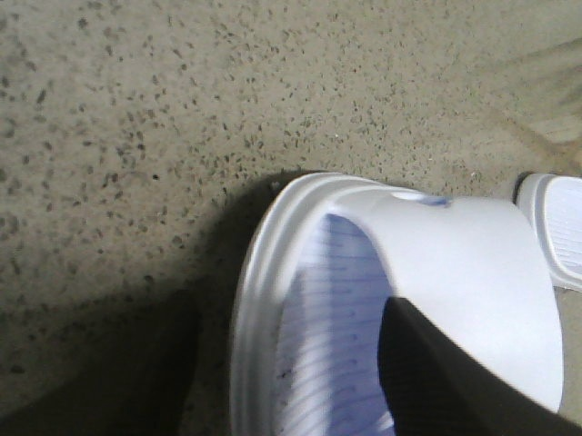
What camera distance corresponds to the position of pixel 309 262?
13.5 centimetres

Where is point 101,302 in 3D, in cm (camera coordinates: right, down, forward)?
(-4.8, 2.6, 11.3)

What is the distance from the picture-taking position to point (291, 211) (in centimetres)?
13.2

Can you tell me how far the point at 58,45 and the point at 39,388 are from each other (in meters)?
0.081

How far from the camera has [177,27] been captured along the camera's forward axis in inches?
5.42

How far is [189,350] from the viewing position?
119 millimetres

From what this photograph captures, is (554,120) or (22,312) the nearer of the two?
(22,312)

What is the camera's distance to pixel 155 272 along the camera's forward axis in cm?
12.4

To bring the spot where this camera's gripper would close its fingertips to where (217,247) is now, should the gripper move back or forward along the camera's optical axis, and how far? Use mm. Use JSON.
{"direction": "forward", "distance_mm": 23}

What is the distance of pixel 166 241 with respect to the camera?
0.127 meters

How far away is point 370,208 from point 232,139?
51 mm

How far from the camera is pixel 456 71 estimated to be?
0.278m

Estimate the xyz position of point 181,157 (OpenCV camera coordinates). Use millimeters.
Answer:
(-33, -13, 133)

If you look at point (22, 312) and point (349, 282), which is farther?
point (349, 282)

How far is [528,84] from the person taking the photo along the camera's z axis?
1.244 feet

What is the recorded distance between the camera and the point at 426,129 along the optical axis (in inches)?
9.58

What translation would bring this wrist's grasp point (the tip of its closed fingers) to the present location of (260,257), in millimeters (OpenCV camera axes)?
(-8, -18, 3)

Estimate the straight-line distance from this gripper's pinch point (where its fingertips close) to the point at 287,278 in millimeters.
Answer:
12

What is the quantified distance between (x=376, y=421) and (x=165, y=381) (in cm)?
7.2

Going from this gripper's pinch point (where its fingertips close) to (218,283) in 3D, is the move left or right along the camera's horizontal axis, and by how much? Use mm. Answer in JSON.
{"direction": "left", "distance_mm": 22}

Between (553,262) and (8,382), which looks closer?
(8,382)

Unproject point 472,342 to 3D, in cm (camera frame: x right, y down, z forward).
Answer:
(5.8, 4.6, 14.4)

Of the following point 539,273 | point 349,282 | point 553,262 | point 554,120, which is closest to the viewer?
point 349,282

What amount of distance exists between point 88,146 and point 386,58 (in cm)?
15.6

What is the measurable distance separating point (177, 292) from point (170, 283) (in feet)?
0.038

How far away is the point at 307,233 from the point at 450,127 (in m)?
0.171

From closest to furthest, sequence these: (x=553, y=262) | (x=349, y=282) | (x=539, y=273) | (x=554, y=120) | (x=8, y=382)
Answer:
(x=8, y=382) < (x=349, y=282) < (x=539, y=273) < (x=553, y=262) < (x=554, y=120)
